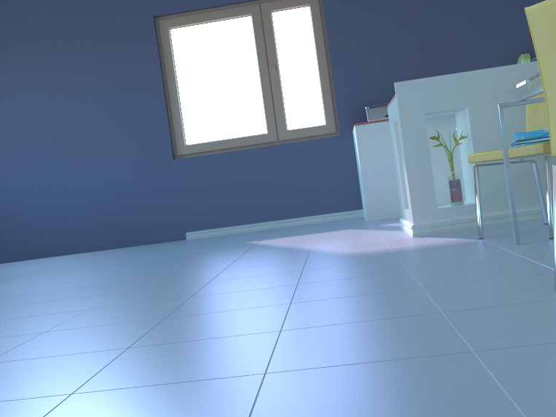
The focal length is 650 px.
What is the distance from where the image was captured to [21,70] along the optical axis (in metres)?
5.79

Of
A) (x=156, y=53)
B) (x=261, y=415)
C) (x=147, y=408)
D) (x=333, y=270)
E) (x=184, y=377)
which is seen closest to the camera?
(x=261, y=415)

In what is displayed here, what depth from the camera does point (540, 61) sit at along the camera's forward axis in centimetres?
160

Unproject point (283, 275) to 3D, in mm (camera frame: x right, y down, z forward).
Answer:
(23, 266, 2576)

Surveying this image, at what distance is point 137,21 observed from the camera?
5.67 metres

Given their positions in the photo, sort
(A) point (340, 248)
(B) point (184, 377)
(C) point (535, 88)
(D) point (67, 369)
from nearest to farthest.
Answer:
(B) point (184, 377) < (D) point (67, 369) < (C) point (535, 88) < (A) point (340, 248)

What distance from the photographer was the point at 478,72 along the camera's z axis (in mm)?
3305

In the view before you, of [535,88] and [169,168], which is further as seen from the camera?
[169,168]

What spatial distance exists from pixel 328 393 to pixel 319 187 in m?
4.55

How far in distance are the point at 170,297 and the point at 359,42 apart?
147 inches

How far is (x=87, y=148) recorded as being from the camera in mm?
5761

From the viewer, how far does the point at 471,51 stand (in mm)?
5435

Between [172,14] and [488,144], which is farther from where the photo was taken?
[172,14]

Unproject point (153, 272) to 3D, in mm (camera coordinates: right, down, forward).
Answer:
(-643, 331, 3347)

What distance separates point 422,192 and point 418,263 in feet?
3.34

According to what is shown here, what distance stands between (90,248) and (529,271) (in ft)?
14.9

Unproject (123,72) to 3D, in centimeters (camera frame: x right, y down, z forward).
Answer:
(-136, -120, 570)

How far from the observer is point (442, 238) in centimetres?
314

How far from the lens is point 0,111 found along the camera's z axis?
19.1ft

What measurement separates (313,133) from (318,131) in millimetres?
48

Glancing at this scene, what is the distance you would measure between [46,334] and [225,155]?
3783mm

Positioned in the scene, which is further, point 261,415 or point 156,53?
point 156,53

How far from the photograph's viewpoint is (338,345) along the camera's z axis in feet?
4.54
